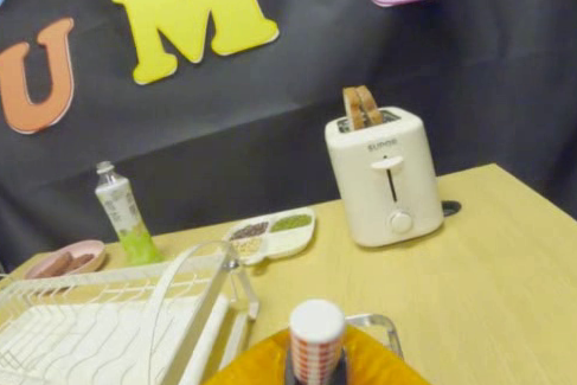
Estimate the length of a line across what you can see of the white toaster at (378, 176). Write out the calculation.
Physical span ~ 12.2 cm
Endpoints: (338, 187), (431, 164)
Span in the image = sqrt((431 - 338)**2 + (187 - 164)**2) = 96 px
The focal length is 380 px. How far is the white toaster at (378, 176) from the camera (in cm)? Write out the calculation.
Depth = focal length * physical span / span in the image = 380 * 12.2 / 96 = 48.3 cm
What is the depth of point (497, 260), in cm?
39.9
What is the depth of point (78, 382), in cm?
28.5
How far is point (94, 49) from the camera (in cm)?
77.1
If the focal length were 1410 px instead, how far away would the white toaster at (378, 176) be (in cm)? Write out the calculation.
Depth = focal length * physical span / span in the image = 1410 * 12.2 / 96 = 179.2 cm
